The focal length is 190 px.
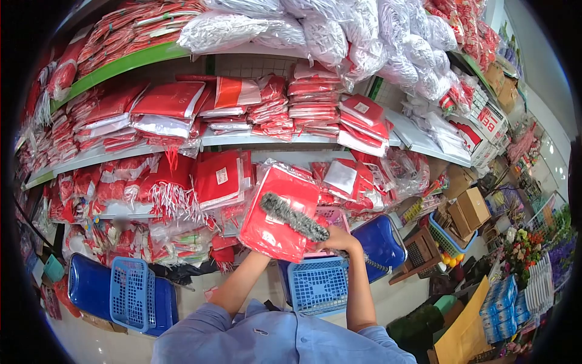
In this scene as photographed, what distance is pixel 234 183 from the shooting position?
0.76 meters

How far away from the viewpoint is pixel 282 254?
0.45 metres

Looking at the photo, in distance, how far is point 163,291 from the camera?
2.390 ft

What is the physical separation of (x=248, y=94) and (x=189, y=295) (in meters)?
1.43

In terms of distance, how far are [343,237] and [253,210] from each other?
239mm

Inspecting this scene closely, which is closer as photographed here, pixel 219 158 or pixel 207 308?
pixel 207 308

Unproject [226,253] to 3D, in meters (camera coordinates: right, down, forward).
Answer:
(-0.513, 0.497, 1.193)

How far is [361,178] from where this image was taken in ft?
3.35

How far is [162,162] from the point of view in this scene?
0.74 m

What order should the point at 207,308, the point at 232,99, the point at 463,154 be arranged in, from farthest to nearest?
the point at 463,154
the point at 232,99
the point at 207,308

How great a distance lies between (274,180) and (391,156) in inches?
39.95

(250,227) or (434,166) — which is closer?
(250,227)

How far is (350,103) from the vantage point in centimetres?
69.6

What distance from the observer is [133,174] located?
1.939 ft

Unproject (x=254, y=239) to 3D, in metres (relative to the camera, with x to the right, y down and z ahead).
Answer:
(-0.109, 0.138, 0.438)

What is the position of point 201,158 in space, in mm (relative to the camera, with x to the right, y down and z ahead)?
(-498, -129, 861)

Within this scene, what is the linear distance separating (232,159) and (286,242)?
20.60 inches

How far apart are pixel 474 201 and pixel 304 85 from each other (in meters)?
1.22

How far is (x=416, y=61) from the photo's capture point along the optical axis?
36.7cm

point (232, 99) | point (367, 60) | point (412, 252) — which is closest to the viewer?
point (367, 60)

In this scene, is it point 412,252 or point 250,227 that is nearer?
point 250,227

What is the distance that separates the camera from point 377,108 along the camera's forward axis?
0.73 m

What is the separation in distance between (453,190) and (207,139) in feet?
7.33
